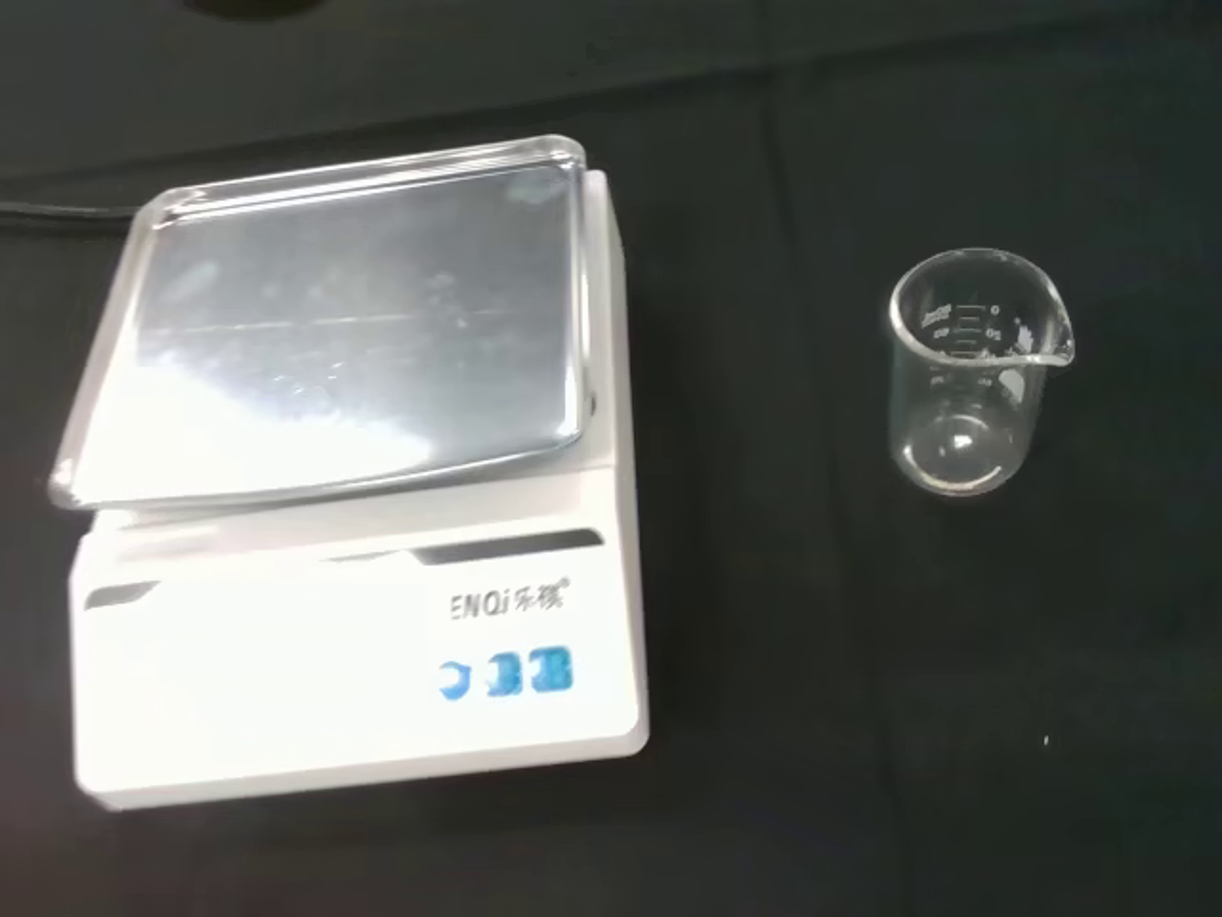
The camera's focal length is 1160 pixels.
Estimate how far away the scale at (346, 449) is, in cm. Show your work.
Actual span ≈ 19.3 cm
Edge pixels: (54, 497), (631, 447)
Span in pixels = sqrt((631 - 54)^2 + (497 - 447)^2) = 579 px
Distance = focal length * actual span / span in pixels = 1160 * 19.3 / 579 = 38.7 cm
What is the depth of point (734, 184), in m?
0.54
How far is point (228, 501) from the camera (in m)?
0.39
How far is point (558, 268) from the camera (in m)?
0.42
